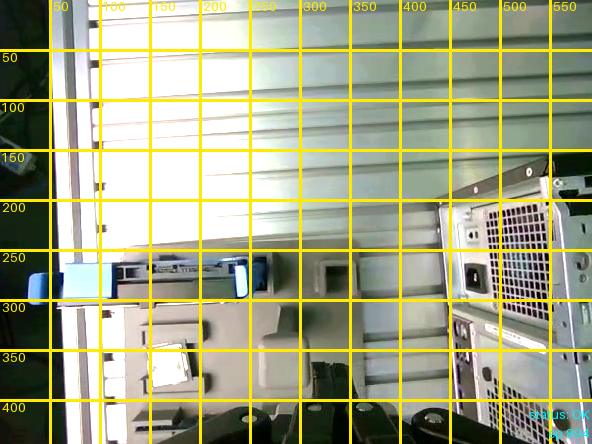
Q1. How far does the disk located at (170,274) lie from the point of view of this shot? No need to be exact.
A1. 216 mm

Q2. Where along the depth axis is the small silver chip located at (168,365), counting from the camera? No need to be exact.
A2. 344 mm

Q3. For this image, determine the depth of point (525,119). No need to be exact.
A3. 383 mm

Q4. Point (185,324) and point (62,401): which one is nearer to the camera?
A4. Point (185,324)

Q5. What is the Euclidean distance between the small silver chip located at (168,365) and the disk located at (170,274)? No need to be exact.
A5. 167 mm

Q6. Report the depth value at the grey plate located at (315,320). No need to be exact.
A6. 362 mm

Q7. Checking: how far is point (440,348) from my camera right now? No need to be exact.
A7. 366 mm

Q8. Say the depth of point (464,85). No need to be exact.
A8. 385 mm

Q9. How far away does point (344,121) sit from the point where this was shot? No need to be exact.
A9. 382 mm

